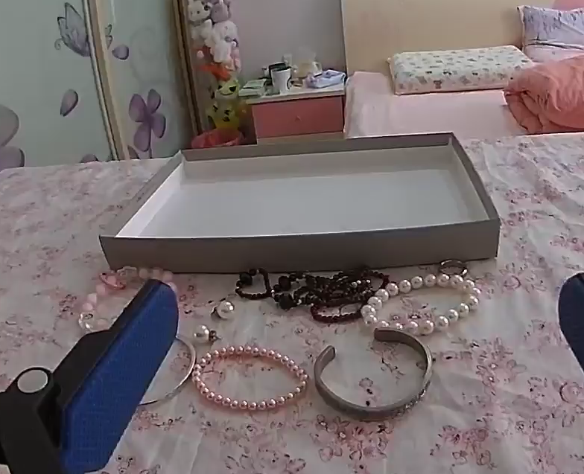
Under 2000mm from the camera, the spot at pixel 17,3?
Yes.
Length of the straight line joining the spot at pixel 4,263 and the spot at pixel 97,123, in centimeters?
134.8
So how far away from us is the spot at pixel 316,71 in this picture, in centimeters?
217.4
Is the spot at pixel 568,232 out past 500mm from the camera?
No.
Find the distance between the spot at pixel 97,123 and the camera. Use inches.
63.4
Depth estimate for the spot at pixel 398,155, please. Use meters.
0.497
